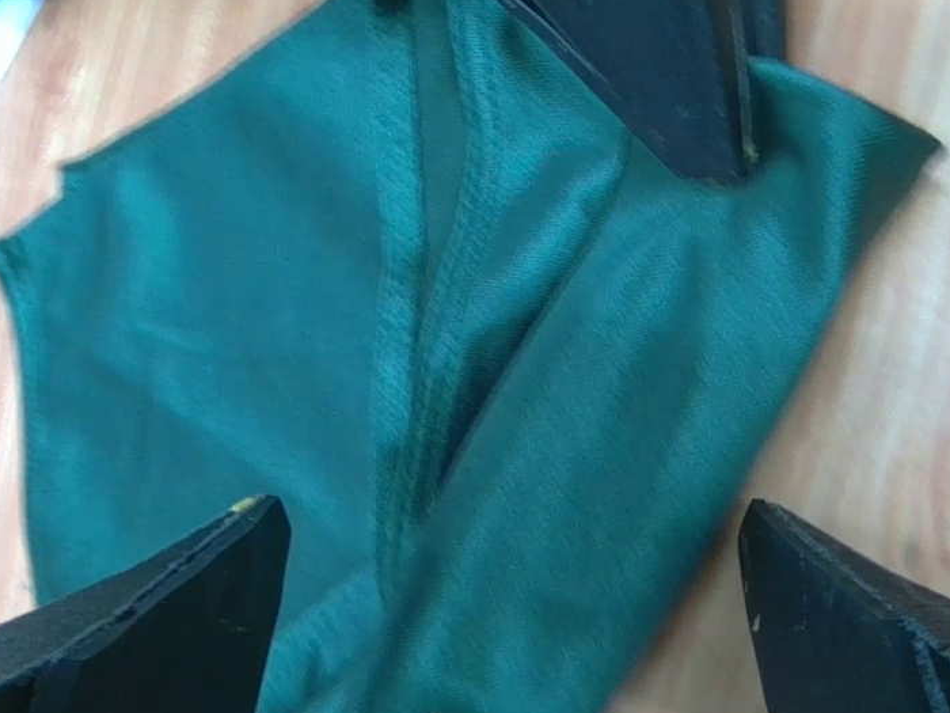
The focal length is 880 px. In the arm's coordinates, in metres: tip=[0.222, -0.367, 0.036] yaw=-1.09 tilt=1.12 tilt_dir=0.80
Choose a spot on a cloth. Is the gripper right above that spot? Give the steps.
Cloth: pixel (388, 303)
Spot straight below the gripper: (552, 530)
Error right in the picture ≈ -0.049 m
Error up in the picture ≈ 0.051 m
Picture right, in the arm's axes = (cos(yaw), sin(yaw)) = (cos(-1.09), sin(-1.09)) = (0.462, -0.887)
Picture up, in the arm's axes = (-sin(yaw), cos(yaw)) = (0.887, 0.462)
Move = error right × picture right + error up × picture up = -0.049 × (0.462, -0.887) + 0.051 × (0.887, 0.462) = (0.023, 0.067) m
Target = tip + move = (0.222, -0.367) + (0.023, 0.067) = (0.245, -0.300) m
Length of the move = √(0.023² + 0.067²) = 0.071 m
Lined up (within 0.02 m)? 0.071 ≥ 0.02, so no
